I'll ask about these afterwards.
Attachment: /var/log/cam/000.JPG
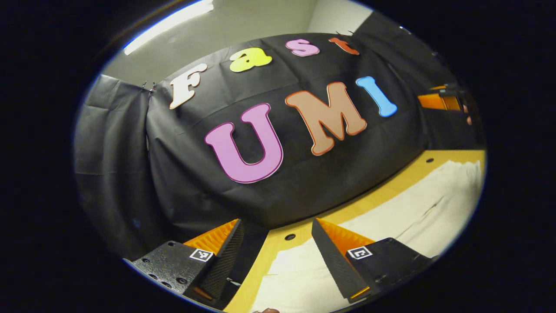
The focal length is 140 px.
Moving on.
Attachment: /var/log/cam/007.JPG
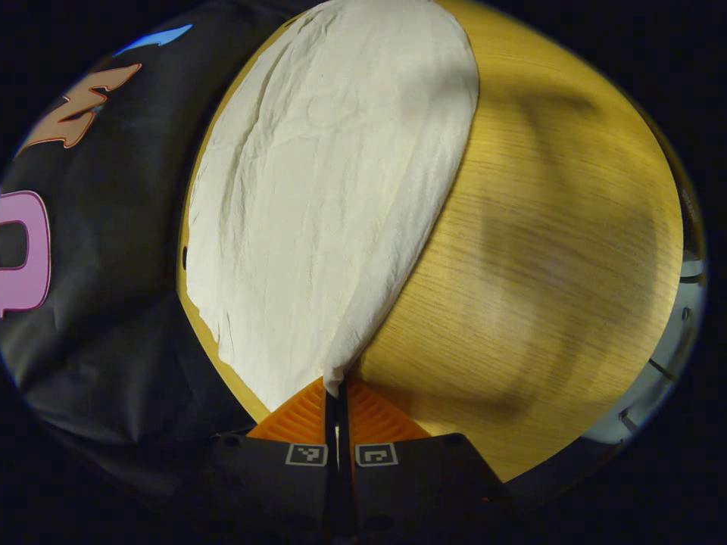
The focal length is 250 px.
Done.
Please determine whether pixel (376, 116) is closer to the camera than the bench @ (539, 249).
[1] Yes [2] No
[2] No
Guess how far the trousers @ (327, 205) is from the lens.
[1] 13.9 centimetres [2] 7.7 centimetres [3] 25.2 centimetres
[1] 13.9 centimetres
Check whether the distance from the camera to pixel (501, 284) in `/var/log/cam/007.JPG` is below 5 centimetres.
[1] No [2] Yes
[1] No
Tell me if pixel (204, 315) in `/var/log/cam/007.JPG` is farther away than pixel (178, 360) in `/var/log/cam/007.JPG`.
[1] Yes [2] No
[2] No
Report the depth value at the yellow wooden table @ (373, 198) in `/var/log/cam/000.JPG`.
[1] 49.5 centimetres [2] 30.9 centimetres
[1] 49.5 centimetres
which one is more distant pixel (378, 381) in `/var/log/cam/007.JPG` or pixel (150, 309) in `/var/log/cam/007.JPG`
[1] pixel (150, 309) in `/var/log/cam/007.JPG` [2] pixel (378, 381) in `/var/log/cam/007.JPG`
[1] pixel (150, 309) in `/var/log/cam/007.JPG`
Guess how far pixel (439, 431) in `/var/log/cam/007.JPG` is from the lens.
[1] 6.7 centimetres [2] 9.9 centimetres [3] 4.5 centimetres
[2] 9.9 centimetres
